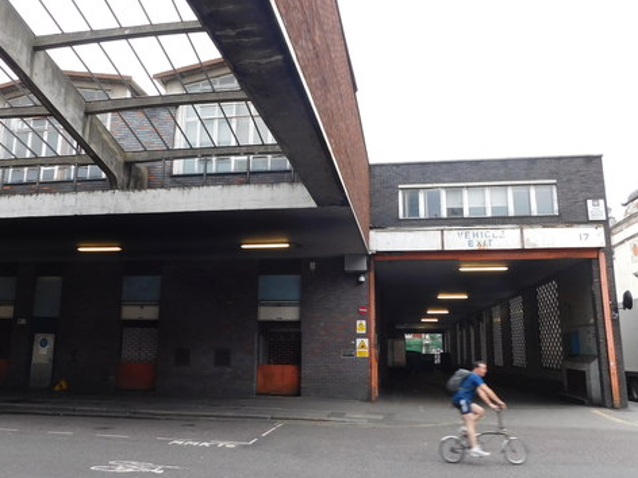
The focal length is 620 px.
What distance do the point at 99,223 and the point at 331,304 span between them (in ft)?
24.6

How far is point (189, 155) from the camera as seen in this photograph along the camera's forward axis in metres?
14.5

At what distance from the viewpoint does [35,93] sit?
37.1 feet

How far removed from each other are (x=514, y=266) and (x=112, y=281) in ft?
45.4

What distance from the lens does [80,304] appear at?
20.9 meters

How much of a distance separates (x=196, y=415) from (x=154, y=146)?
7.94 meters

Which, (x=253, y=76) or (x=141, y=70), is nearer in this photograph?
(x=253, y=76)

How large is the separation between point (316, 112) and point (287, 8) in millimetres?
2121

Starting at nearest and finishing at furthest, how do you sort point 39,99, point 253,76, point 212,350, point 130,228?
point 253,76, point 39,99, point 130,228, point 212,350

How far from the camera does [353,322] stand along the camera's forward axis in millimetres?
19276

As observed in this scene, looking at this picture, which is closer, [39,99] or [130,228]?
[39,99]

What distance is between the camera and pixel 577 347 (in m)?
21.2

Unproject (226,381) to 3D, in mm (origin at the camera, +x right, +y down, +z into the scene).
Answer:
(-2941, 4512, 19640)

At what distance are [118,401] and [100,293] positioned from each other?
15.4 ft

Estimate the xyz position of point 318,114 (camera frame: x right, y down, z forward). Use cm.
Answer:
(-1, -175, 857)

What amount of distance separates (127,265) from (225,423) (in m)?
8.64

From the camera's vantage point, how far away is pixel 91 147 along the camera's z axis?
13.5 m

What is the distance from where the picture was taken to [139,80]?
12407 millimetres

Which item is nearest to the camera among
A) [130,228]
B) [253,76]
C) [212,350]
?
[253,76]

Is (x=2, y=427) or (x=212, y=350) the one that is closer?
(x=2, y=427)

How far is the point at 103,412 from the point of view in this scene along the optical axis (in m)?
15.6

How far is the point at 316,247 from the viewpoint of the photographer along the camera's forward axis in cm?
1852

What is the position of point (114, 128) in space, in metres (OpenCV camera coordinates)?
(-6.25, -3.36, 18.49)
